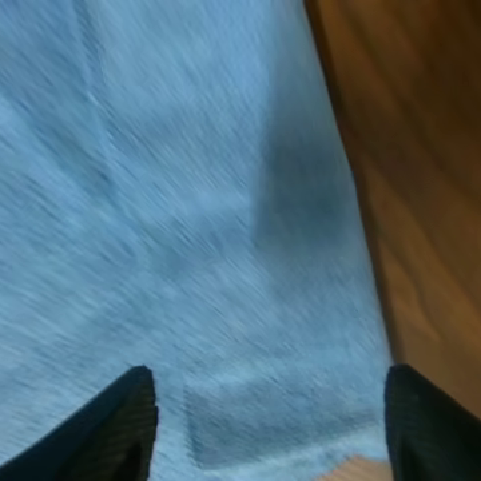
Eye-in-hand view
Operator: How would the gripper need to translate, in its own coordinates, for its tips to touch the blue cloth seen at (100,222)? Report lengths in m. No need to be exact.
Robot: 0.06 m left, 0.02 m up and 0.06 m forward
